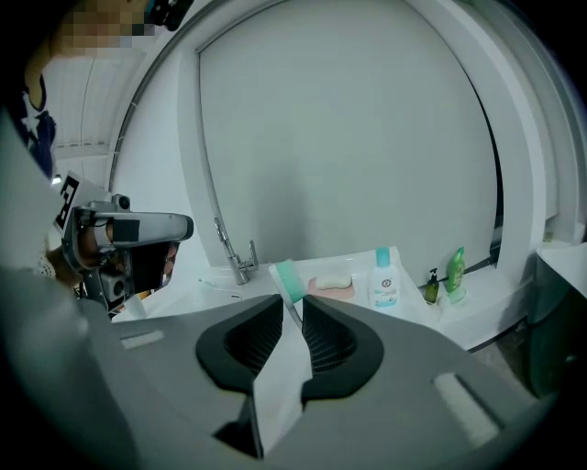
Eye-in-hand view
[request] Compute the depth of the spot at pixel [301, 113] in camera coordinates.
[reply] About 19.2 inches.
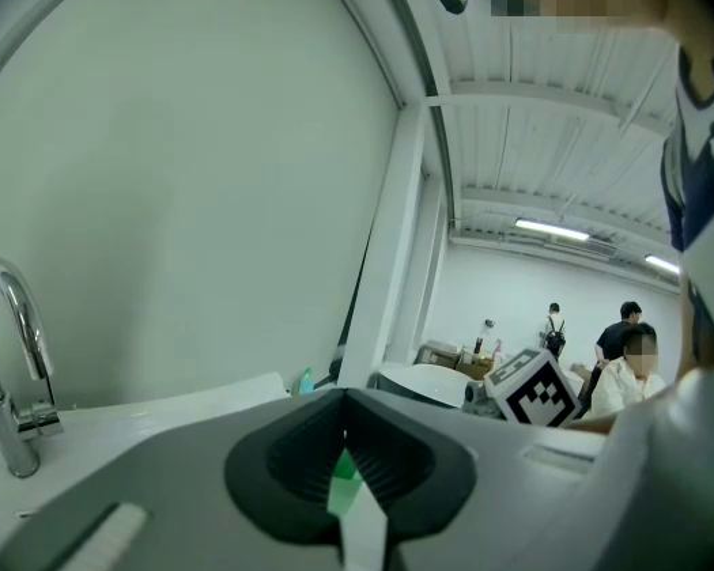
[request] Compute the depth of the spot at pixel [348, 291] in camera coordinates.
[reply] About 47.5 inches.
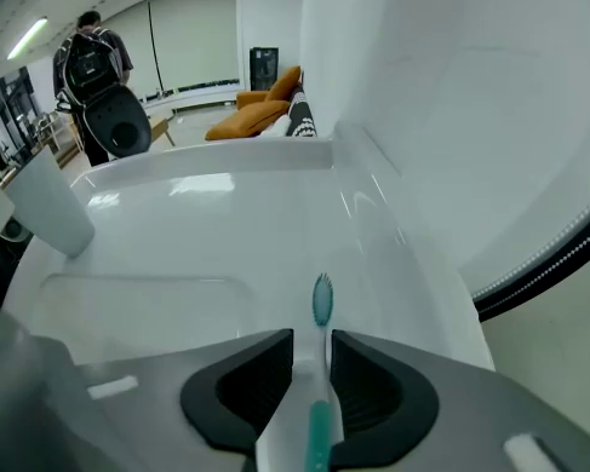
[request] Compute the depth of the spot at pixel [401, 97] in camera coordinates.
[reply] About 5.1 inches.
